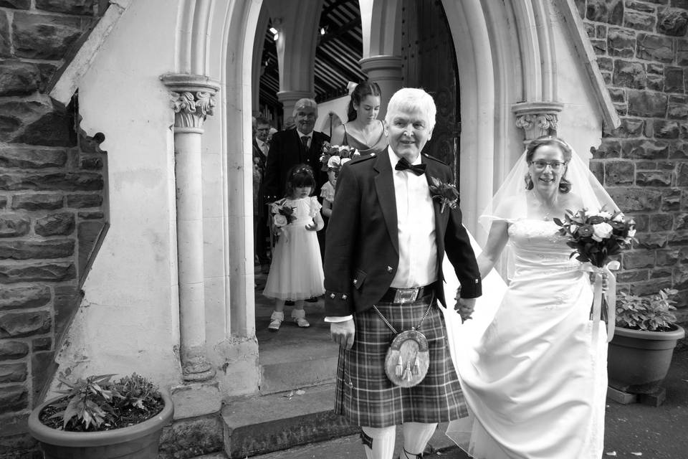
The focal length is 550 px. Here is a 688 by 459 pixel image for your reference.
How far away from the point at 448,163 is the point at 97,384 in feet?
12.0

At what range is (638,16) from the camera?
5.23 m

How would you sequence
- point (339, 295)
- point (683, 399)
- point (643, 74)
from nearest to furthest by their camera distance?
point (339, 295), point (683, 399), point (643, 74)

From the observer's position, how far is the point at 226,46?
11.4 ft

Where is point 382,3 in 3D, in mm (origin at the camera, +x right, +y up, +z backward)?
(478, 2819, -6875)

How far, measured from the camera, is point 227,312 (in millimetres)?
3586

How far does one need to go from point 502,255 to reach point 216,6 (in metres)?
3.07

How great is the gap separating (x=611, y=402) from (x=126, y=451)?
11.7ft

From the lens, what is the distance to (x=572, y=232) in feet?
9.25

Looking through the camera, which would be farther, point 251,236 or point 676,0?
point 676,0

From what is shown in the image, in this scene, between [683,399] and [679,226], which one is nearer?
[683,399]

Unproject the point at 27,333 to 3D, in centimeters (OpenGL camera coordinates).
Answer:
(-178, -59, -311)

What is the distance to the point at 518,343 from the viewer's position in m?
2.95

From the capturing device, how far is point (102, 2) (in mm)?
3189

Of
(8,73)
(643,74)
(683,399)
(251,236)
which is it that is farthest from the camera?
(643,74)

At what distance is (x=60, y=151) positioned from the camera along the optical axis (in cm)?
313

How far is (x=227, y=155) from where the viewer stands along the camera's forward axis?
11.8 feet

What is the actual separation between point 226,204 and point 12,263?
124cm

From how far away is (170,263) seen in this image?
3.24 meters

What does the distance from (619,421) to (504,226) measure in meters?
1.85

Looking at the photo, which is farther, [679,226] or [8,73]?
[679,226]

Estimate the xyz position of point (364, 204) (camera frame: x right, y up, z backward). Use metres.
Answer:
(0.09, 0.11, -2.35)

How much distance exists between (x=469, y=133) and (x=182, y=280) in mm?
2826
